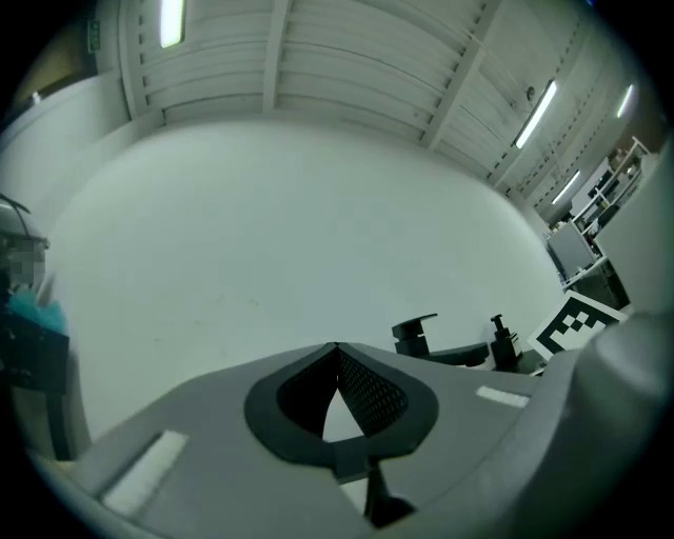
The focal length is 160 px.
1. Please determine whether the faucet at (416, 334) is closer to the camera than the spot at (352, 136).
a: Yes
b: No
a: Yes
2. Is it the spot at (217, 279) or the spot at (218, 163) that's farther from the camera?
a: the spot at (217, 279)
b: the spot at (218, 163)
b: the spot at (218, 163)
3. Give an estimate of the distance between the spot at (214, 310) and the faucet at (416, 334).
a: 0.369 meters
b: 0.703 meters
a: 0.369 meters
